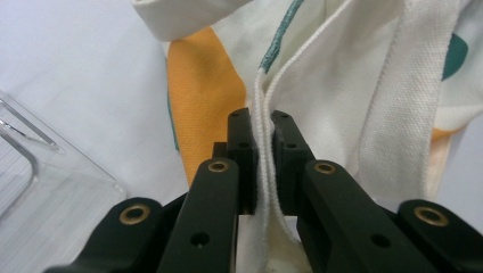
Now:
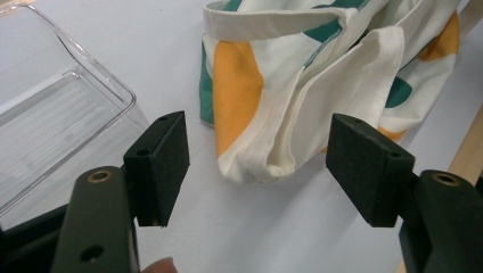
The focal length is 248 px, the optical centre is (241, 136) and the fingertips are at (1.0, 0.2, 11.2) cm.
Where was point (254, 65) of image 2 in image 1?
[228, 65]
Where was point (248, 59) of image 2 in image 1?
[217, 59]
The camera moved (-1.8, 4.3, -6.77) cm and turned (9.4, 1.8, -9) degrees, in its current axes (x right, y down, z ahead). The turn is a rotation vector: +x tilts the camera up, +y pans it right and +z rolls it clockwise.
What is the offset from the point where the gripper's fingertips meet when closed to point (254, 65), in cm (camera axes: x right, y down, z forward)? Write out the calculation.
Match in image 1: (228, 65)
Lens distortion: small
Corrected for the turn = (228, 65) rotated by (-9.4, -1.8, 9) degrees = (229, 105)
Parallax in y = 105 - 65 = 40 px
Pixels from centre = 105 - 136 = -31 px
Depth = (focal length * move down - pixels from centre * move ahead) / parallax = (248 * 4.3 - (-31) * (-6.77)) / 40 = (1066.4 - 209.87) / 40 = 856.53 / 40 = 21.4 cm
Right of the camera = (x - centre x) * depth / focal length = (254 - 241) * 21.4 / 248 = 1.1 cm
Down from the camera = (y - centre y) * depth / focal length = (65 - 136) * 21.4 / 248 = -6.1 cm
Offset = (right, down, depth) - fingertips = (1.1, -6.1, 21.4) - (1.0, 0.2, 11.2) = (0.1, -6.3, 10.2) cm
If I closed now, would that point be between the fingertips? no
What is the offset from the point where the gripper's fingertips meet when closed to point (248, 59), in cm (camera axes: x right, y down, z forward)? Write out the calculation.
Match in image 1: (217, 59)
Lens distortion: small
Corrected for the turn = (217, 59) rotated by (-9.4, -1.8, 9) degrees = (219, 98)
Parallax in y = 98 - 59 = 39 px
Pixels from centre = 98 - 136 = -38 px
Depth = (focal length * move down - pixels from centre * move ahead) / parallax = (248 * 4.3 - (-38) * (-6.77)) / 39 = (1066.4 - 257.26) / 39 = 809.14 / 39 = 20.7 cm
Right of the camera = (x - centre x) * depth / focal length = (248 - 241) * 20.7 / 248 = 0.6 cm
Down from the camera = (y - centre y) * depth / focal length = (59 - 136) * 20.7 / 248 = -6.4 cm
Offset = (right, down, depth) - fingertips = (0.6, -6.4, 20.7) - (1.0, 0.2, 11.2) = (-0.4, -6.6, 9.5) cm
If I closed now, would that point be between the fingertips? no
